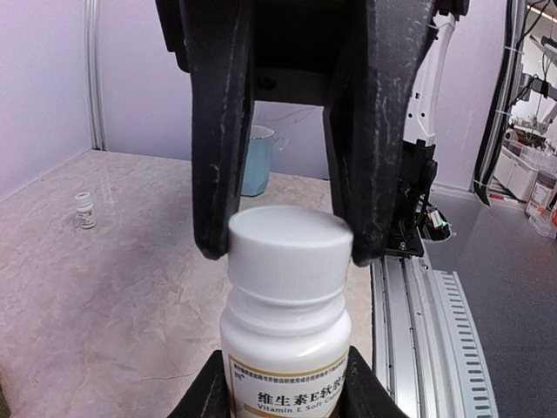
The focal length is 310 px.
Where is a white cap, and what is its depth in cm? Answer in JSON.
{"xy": [289, 252], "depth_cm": 5.6}
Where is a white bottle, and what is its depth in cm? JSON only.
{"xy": [285, 320], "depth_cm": 6.0}
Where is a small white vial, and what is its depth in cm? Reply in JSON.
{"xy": [83, 202], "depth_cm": 40.0}
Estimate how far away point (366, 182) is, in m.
0.063
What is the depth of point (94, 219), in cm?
42.2
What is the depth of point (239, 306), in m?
0.063
